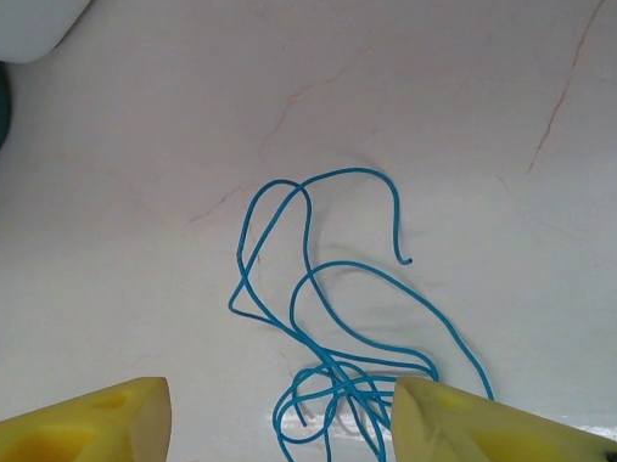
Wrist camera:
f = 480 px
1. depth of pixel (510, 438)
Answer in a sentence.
Pixel (510, 438) sits 7.4 centimetres from the camera.
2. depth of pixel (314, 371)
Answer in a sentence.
Pixel (314, 371) sits 22.2 centimetres from the camera.
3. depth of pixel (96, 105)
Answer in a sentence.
Pixel (96, 105) sits 26.7 centimetres from the camera.
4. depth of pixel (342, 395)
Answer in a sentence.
Pixel (342, 395) sits 21.8 centimetres from the camera.
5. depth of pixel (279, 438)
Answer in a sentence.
Pixel (279, 438) sits 23.4 centimetres from the camera.
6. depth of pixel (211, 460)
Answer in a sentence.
Pixel (211, 460) sits 25.4 centimetres from the camera.
